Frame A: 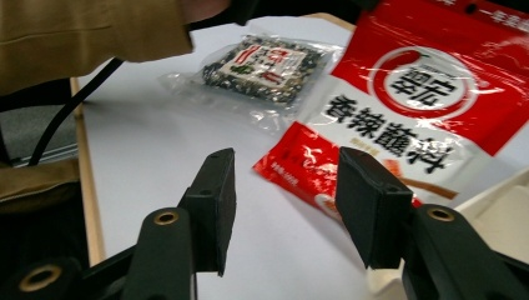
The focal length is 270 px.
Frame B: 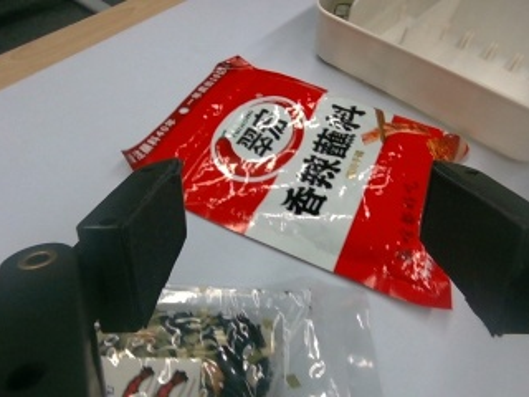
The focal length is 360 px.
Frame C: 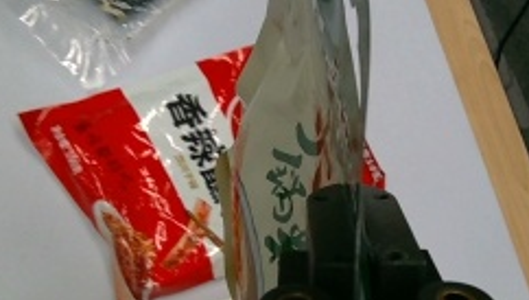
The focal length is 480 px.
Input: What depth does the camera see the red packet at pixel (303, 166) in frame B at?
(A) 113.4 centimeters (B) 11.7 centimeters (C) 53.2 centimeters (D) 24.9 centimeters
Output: (D)
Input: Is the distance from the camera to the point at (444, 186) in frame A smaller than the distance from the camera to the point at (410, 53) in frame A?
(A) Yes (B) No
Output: (A)
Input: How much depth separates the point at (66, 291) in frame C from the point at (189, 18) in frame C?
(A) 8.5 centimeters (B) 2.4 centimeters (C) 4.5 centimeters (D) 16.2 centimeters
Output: (A)
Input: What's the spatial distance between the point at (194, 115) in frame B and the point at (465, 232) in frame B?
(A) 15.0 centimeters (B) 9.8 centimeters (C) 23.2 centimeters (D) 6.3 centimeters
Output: (C)
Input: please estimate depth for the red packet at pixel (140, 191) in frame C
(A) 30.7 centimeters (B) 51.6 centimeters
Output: (A)
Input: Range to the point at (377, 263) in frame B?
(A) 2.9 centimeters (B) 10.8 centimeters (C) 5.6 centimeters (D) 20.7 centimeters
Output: (D)
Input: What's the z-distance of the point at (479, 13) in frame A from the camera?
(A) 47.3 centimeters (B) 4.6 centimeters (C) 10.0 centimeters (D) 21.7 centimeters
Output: (D)
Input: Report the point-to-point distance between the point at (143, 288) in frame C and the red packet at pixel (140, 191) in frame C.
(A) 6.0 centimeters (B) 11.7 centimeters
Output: (A)
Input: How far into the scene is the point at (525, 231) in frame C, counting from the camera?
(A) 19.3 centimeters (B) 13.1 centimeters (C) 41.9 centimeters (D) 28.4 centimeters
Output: (C)
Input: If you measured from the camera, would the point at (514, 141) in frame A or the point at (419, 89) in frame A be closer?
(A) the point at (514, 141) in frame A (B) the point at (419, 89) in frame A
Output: (B)
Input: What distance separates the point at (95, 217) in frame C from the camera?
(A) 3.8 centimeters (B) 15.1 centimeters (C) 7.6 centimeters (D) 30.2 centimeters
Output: (D)
